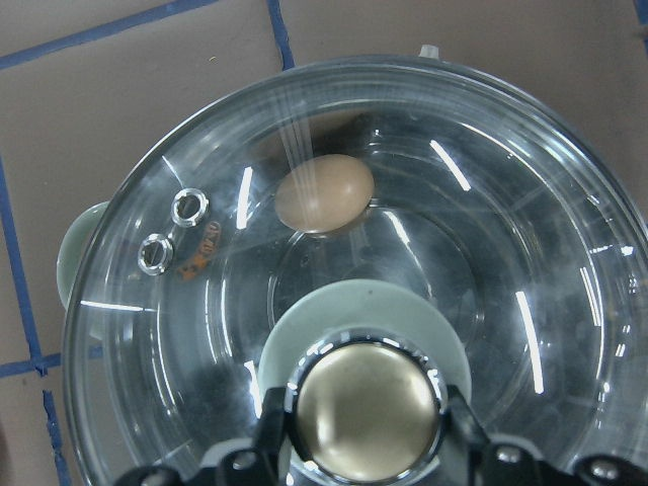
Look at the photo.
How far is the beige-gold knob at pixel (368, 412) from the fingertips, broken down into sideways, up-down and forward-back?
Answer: 0.0 centimeters right / 1.2 centimeters up / 2.2 centimeters back.
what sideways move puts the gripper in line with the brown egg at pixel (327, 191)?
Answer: 1.2 centimeters left.
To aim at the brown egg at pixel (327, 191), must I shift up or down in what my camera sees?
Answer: Up.
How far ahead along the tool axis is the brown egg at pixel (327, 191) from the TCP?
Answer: 10.8 centimeters.
